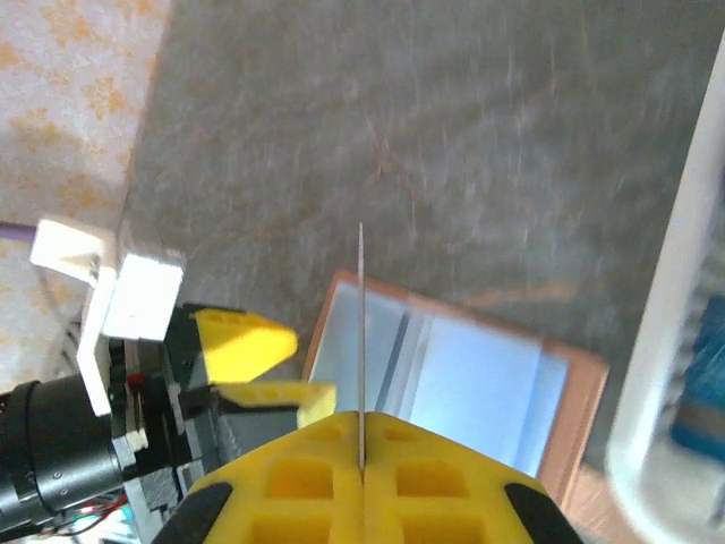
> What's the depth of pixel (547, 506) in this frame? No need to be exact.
59 mm
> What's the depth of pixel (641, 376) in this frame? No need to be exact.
127 mm
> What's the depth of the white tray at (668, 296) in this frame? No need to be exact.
126 mm
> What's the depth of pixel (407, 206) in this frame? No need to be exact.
252 mm
